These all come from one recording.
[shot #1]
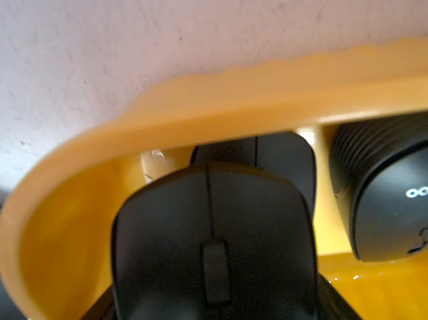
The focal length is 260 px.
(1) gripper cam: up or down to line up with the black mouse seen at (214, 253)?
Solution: Up.
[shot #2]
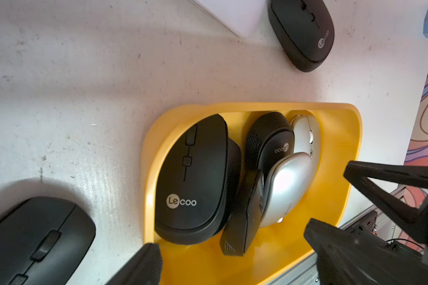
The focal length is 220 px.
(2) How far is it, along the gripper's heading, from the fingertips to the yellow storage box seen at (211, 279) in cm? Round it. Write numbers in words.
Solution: Six centimetres.
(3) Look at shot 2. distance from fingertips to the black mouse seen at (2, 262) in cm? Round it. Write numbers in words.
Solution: Fourteen centimetres.
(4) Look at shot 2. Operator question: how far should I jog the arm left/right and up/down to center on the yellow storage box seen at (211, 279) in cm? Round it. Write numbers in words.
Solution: Left two centimetres and down twelve centimetres.
